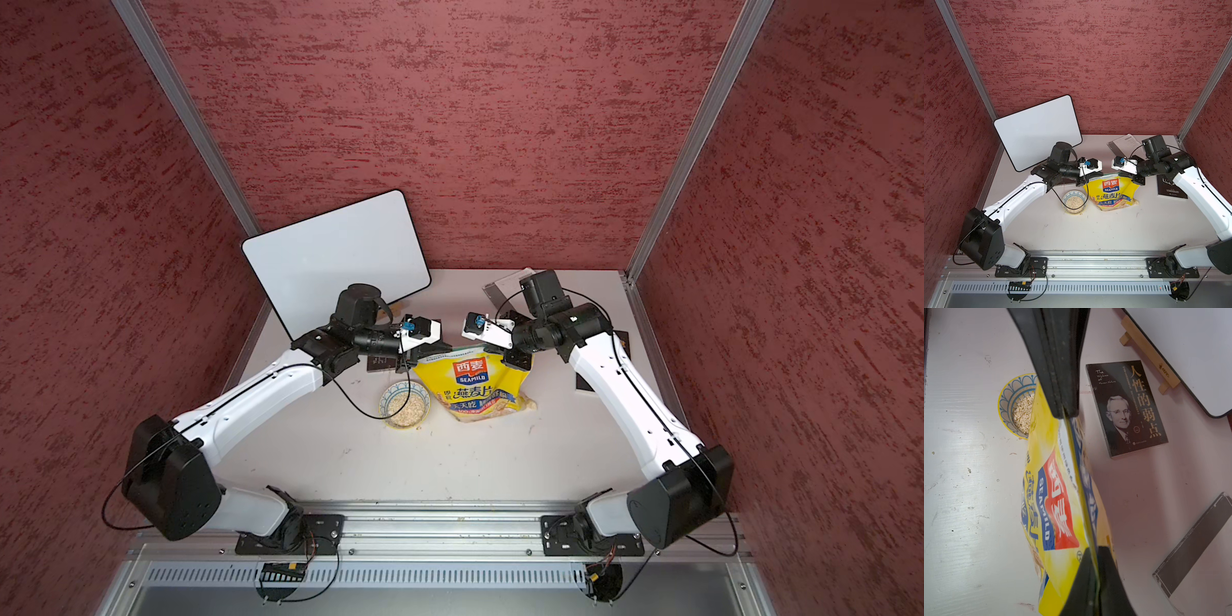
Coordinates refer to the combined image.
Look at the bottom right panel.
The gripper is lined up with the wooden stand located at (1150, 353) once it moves 12.3 cm to the right and 11.3 cm up.
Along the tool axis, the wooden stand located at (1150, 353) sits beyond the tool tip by 39.7 cm.
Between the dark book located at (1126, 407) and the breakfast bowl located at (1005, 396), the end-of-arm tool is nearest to the breakfast bowl.
